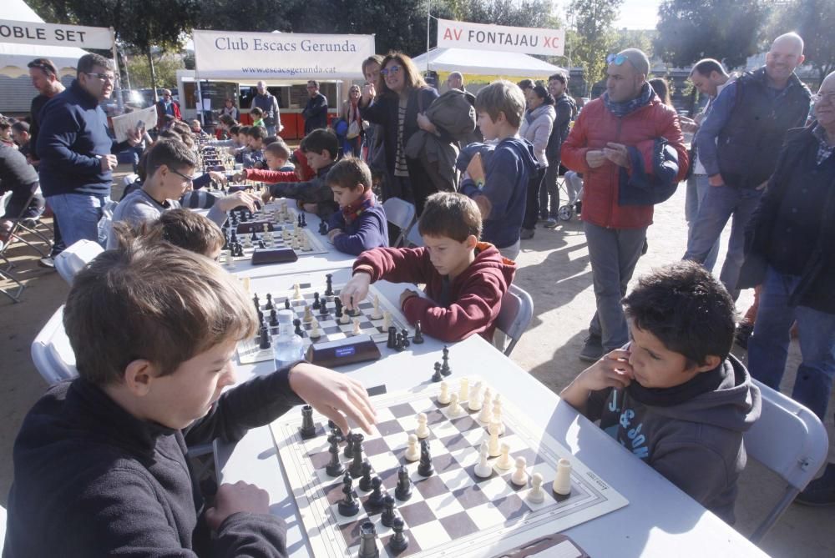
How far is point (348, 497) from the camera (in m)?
1.24
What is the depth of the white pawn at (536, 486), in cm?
127.9
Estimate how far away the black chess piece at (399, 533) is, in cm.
112.8
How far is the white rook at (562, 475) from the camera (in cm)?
129.3
